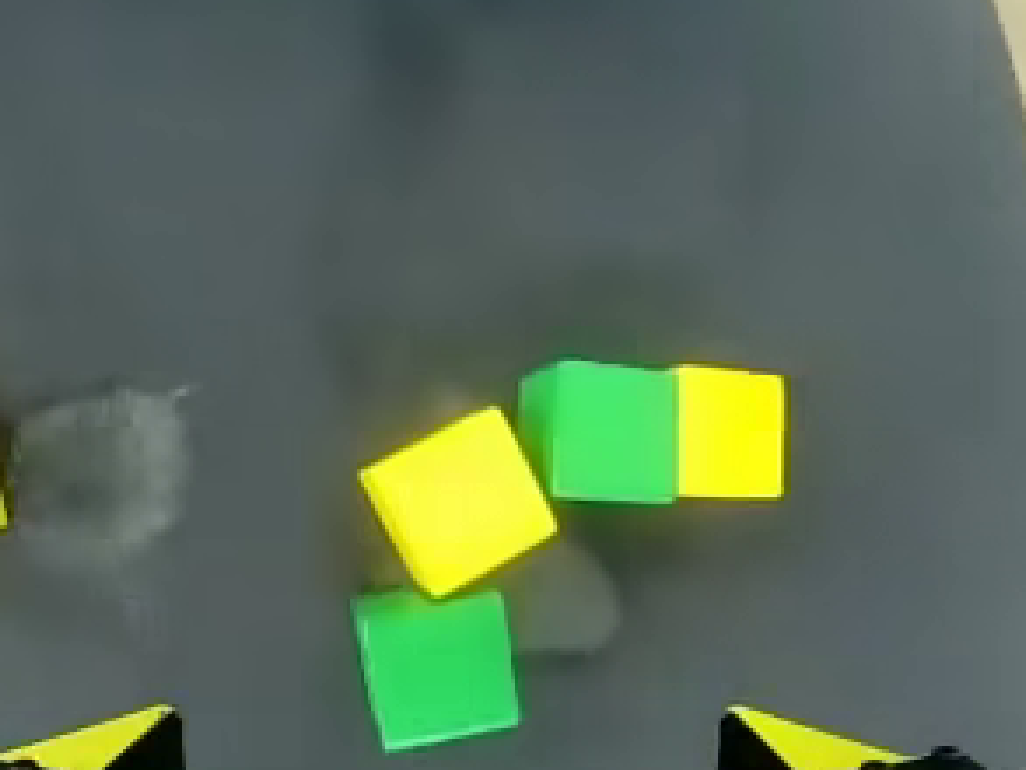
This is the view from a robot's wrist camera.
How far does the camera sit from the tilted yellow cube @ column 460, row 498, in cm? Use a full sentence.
The estimated depth of the tilted yellow cube @ column 460, row 498 from the camera is 14.7 centimetres.
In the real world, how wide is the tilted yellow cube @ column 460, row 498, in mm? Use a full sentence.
Measured across, the tilted yellow cube @ column 460, row 498 comes to 32 millimetres.
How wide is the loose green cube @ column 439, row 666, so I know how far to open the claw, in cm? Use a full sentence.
The width of the loose green cube @ column 439, row 666 is 3.0 centimetres.
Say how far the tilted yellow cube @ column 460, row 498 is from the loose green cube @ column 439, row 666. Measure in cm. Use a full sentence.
Measured in 3D, the distance from the tilted yellow cube @ column 460, row 498 to the loose green cube @ column 439, row 666 is 3.4 centimetres.
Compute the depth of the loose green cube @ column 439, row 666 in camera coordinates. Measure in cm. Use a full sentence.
The loose green cube @ column 439, row 666 sits 14.5 centimetres from the camera.
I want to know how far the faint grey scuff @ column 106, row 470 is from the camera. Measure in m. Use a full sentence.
In camera coordinates, the faint grey scuff @ column 106, row 470 has a depth of 0.159 metres.
